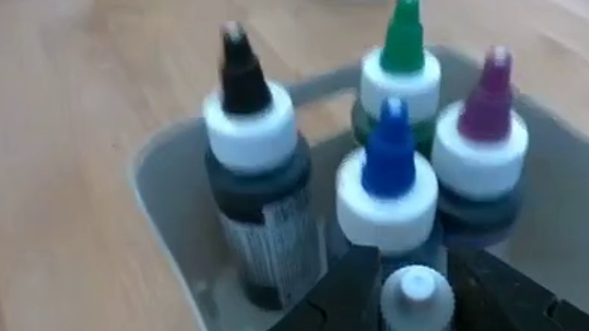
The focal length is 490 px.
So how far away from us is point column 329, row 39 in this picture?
0.364 meters
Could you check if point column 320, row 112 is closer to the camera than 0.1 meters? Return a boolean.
false
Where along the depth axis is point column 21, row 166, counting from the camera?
0.292 meters
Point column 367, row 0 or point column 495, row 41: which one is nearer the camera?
point column 495, row 41
